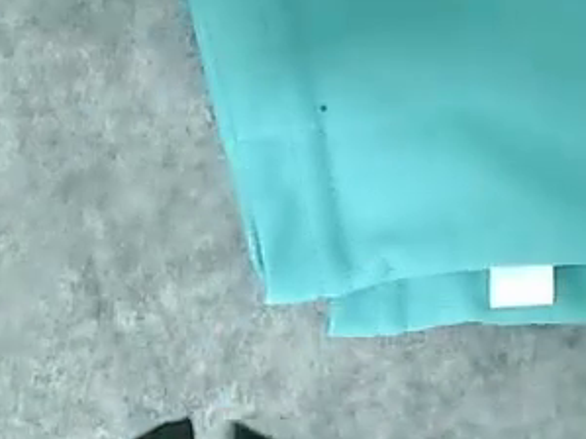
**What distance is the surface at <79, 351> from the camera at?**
0.212 metres

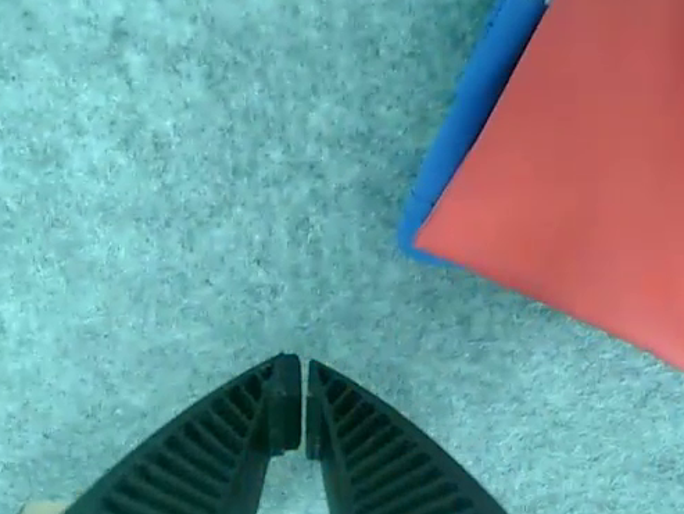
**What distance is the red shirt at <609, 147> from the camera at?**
0.164 metres

